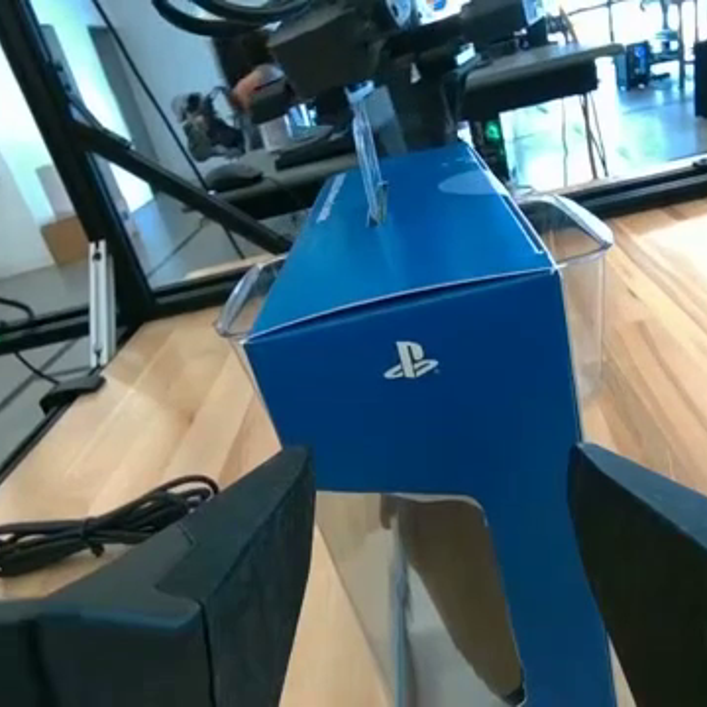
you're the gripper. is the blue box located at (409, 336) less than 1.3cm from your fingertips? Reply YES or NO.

NO.

